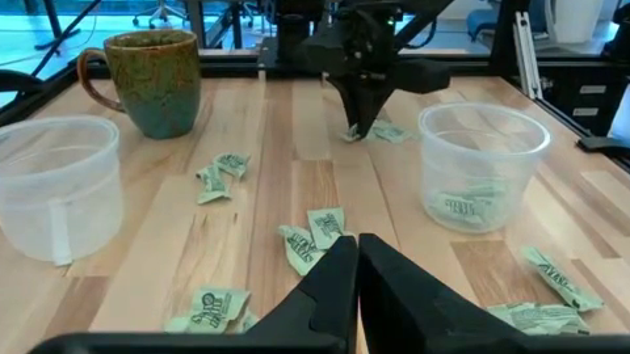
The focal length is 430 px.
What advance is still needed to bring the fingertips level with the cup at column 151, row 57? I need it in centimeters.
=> 39.2 cm.
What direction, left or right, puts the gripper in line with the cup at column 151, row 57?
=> Left, no doubt.
